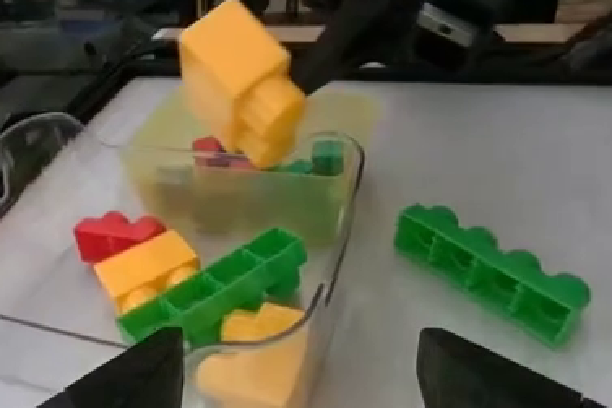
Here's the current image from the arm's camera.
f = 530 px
- Let's figure out how wide the chunky orange block is.
1) 7.4 cm
2) 16.2 cm
- 1
- please estimate depth for the chunky orange block
1) 24.4 cm
2) 17.4 cm
3) 34.2 cm
4) 48.0 cm
- 1
